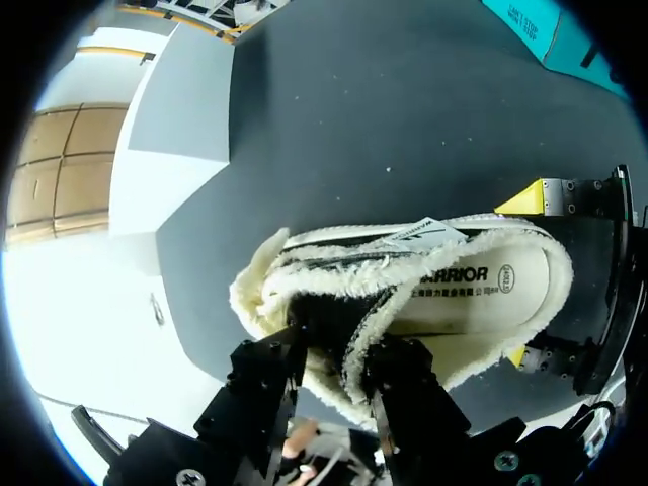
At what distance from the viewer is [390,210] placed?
15.8 cm

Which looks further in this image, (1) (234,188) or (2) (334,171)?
(1) (234,188)

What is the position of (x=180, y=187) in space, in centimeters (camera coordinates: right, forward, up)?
(-22.0, 25.1, 9.0)

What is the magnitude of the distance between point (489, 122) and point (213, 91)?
333mm

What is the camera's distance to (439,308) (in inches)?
4.80

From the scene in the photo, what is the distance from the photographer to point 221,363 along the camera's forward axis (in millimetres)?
323

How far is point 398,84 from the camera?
138 millimetres

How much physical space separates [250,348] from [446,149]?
17.6cm

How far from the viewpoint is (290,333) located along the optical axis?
9.9 cm

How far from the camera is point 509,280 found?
0.096 meters

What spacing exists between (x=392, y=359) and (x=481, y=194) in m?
0.129

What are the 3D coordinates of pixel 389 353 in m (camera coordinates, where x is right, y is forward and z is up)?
(0.024, 0.076, -0.042)

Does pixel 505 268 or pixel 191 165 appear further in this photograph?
pixel 191 165

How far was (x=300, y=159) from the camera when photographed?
7.54 inches

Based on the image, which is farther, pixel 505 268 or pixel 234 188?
pixel 234 188

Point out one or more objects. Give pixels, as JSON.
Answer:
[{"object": "fleecy tongue", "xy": [344, 324]}]

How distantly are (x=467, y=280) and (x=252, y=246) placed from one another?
8.33 inches

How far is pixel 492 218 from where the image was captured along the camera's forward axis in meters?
0.100
